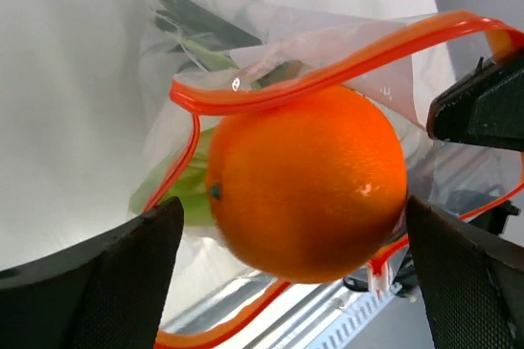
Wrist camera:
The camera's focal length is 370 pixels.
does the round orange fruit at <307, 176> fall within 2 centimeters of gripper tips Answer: No
